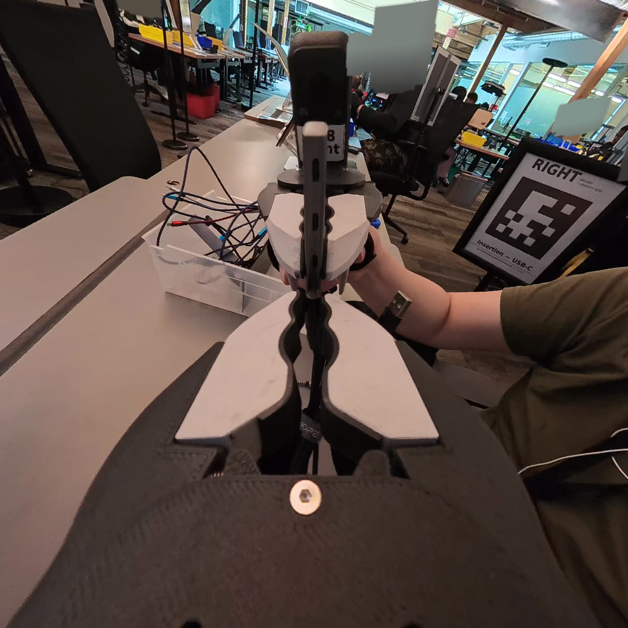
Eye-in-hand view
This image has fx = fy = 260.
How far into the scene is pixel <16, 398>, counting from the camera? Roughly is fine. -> About 11 in.
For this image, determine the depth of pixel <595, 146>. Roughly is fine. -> About 154 in.
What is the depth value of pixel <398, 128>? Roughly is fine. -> About 68 in.
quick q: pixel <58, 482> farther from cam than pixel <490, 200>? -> No.
